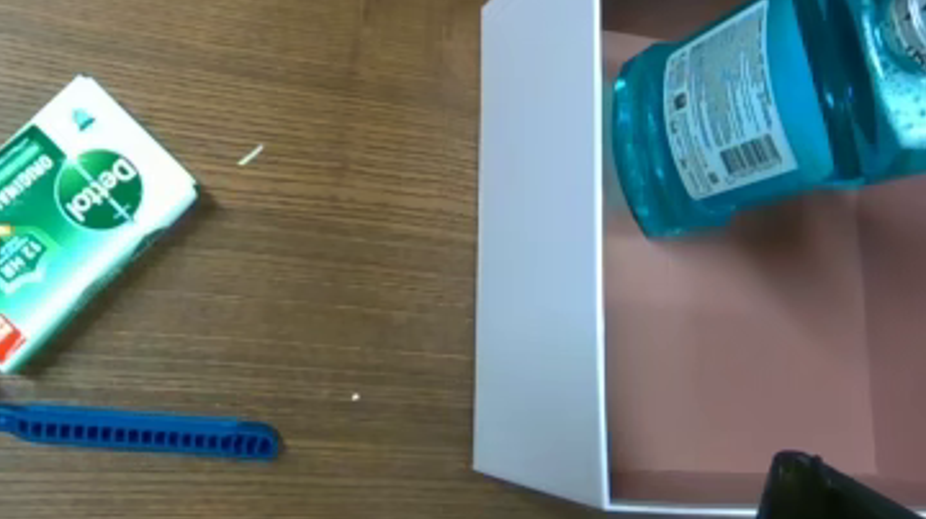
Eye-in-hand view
Along the tool's pointing axis, how far past the tip is the slim blue razor at pixel [109, 430], in centimeters?
=> about 14.7 centimeters
How far laterally do the gripper fingers have to travel to be aligned with the slim blue razor at pixel [109, 430], in centimeters?
=> 8.4 centimeters left
Along the approach axis only, how far from the fingertips to the flat green soap carton at pixel [42, 222], in centimeters?
=> about 16.5 centimeters
Compared with the jaws, is the flat green soap carton at pixel [42, 222] on the left or the right?
=> left
